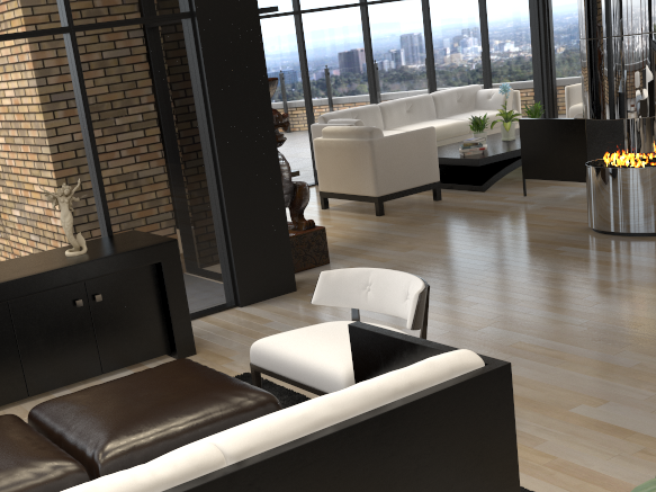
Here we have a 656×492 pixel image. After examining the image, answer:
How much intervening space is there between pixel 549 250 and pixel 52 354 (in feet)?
12.6

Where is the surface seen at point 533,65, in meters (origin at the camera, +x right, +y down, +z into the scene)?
(2.87, -2.50, 14.26)

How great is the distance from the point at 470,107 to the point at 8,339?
876 centimetres

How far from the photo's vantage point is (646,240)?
297 inches

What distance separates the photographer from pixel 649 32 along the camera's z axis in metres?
7.29

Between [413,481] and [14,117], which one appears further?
[14,117]

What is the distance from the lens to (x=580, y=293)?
21.0ft

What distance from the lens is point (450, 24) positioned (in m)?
13.3

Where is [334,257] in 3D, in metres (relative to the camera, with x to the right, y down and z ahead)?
(0.05, 0.10, 8.30)

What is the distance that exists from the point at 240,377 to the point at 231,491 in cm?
297

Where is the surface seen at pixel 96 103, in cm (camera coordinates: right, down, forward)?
(-149, -91, 643)

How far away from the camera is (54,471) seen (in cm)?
351

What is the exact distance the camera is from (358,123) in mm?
11420

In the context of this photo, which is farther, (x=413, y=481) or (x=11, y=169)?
(x=11, y=169)

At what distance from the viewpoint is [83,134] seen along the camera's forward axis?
6397 mm

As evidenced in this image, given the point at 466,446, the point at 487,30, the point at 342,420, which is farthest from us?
the point at 487,30

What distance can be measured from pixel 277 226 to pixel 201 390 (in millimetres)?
3238

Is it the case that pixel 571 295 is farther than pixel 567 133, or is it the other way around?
pixel 567 133

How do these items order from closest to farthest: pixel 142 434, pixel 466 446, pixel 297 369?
pixel 466 446 → pixel 142 434 → pixel 297 369

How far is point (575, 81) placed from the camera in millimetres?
14197

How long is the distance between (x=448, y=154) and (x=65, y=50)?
17.7 ft

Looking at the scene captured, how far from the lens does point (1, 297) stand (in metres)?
5.39

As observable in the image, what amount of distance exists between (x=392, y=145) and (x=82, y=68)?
13.3ft
